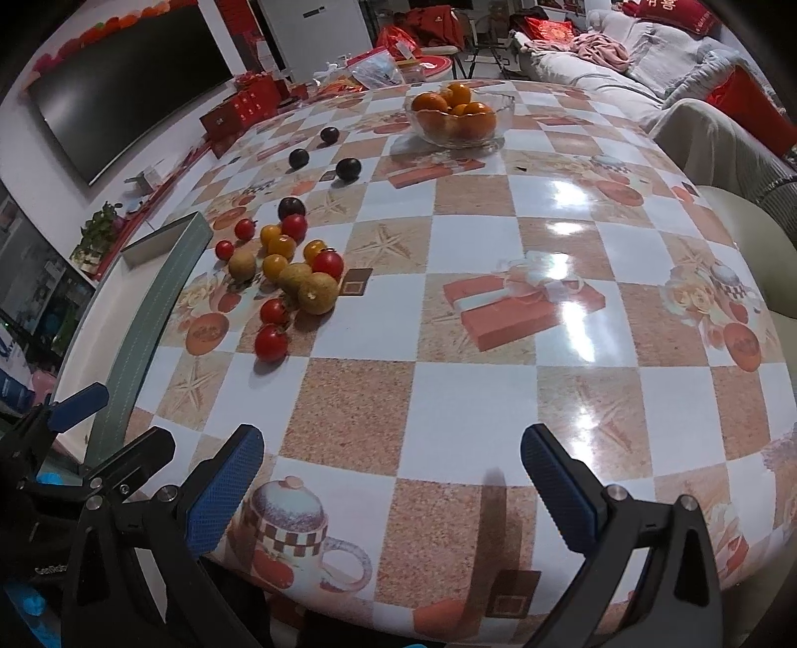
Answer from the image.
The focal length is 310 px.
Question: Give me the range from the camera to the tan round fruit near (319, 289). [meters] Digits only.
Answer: 0.182

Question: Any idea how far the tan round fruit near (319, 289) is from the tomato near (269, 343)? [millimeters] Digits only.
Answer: 45

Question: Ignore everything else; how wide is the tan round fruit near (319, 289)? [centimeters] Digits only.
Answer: 2.4

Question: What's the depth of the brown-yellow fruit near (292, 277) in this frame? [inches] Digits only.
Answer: 7.7

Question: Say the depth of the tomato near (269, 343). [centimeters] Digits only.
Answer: 17.7

